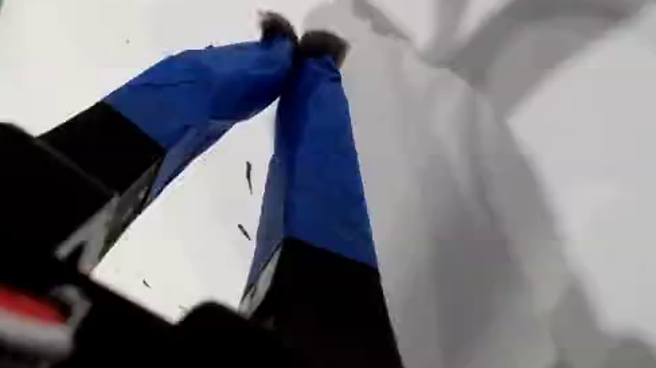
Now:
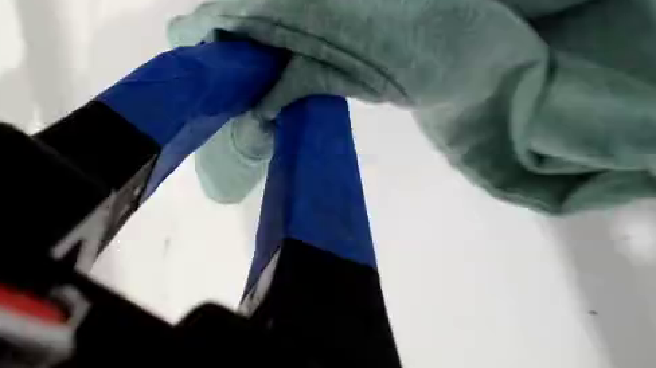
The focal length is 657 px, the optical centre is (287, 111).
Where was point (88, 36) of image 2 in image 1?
out of view
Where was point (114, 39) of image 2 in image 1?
out of view
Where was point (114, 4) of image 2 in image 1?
out of view
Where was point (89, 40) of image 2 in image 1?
out of view
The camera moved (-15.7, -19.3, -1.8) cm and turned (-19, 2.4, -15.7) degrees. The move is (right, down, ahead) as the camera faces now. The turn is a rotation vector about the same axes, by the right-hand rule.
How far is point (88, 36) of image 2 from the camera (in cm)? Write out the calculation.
In image 1: out of view, so can't triangulate
Depth by eye ~ 38.7 cm
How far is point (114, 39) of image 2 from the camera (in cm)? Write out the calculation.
In image 1: out of view, so can't triangulate
Depth by eye ~ 37.2 cm
